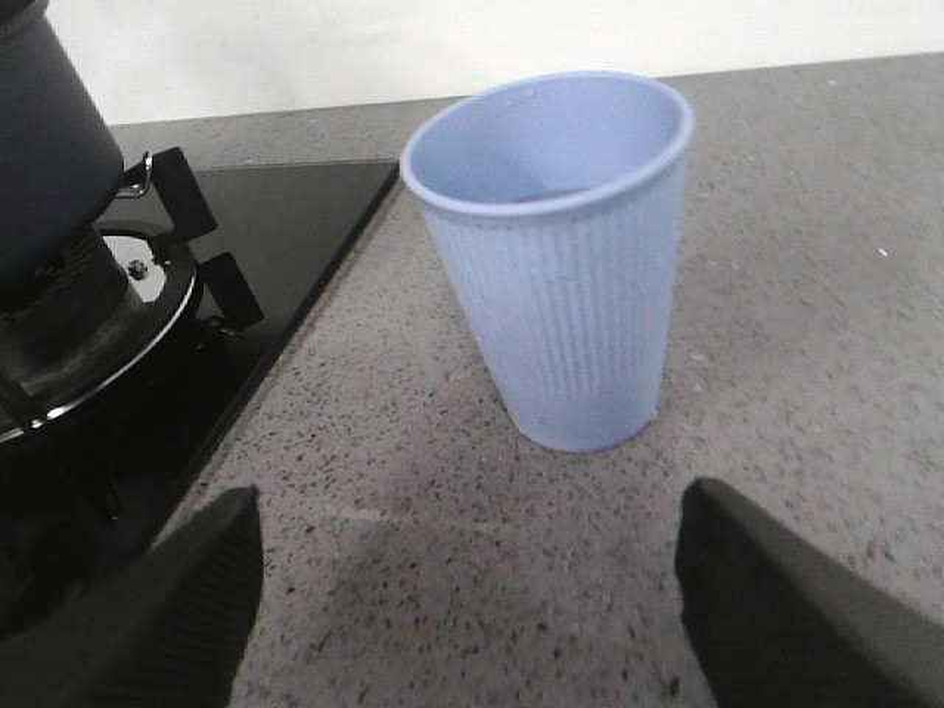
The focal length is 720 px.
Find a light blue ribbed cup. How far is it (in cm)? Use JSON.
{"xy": [546, 180], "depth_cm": 25.1}
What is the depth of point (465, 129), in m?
0.23
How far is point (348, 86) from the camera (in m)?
0.53
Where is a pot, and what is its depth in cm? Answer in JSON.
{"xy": [61, 155], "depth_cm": 30.2}
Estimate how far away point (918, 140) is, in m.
0.36
